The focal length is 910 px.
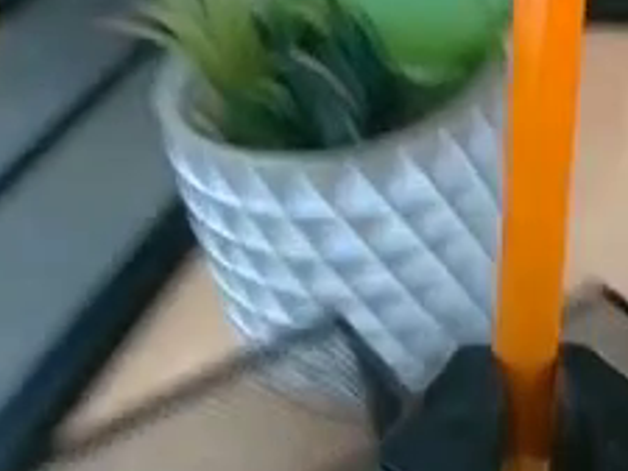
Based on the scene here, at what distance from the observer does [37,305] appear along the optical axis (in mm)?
1839

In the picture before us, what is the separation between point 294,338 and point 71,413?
165mm

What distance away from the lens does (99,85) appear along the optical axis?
2510mm

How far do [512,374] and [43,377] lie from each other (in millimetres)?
327

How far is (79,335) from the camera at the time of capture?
1.351 ft

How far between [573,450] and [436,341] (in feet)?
0.850

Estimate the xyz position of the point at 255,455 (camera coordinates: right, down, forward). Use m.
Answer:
(-0.016, 0.065, 0.272)

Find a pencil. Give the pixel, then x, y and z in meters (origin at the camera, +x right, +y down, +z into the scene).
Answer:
[542,118], at (0.023, -0.012, 0.089)

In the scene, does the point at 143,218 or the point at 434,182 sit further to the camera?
the point at 143,218

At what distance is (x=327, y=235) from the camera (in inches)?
12.08

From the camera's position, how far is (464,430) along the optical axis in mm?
80

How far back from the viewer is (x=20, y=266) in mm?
1946

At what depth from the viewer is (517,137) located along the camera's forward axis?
0.091m

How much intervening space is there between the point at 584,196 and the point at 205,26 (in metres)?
0.233

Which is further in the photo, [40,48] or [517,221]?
[40,48]

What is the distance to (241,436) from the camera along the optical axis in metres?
0.273

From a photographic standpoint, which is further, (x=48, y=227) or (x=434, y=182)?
(x=48, y=227)

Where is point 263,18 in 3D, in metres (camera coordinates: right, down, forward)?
(-0.015, -0.071, 0.298)
